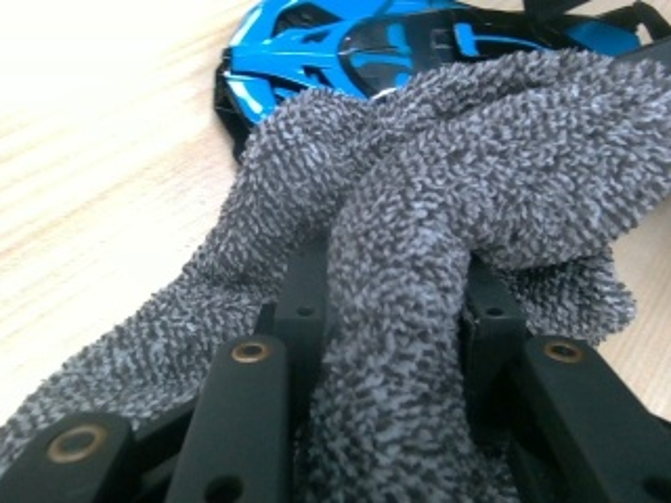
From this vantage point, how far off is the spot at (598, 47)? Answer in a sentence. The scene depth at the spot at (598, 47) is 0.146 m.
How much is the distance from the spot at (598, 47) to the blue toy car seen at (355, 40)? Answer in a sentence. The direct distance between the spot at (598, 47) and the blue toy car seen at (355, 40) works out to 0.083 m.
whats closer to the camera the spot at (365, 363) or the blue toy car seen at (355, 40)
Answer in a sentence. Weighing the spot at (365, 363) against the blue toy car seen at (355, 40) for camera distance, the nearer is the spot at (365, 363).
